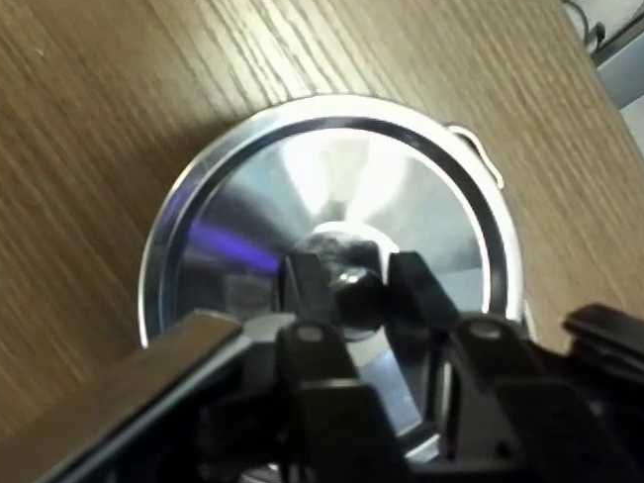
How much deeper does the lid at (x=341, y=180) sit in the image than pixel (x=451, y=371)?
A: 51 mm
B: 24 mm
A
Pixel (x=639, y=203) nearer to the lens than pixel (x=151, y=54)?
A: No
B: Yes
A
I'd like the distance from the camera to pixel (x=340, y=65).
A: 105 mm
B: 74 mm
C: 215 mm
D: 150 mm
C
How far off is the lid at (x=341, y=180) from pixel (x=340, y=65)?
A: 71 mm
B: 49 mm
B
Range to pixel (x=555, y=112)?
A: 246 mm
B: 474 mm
A
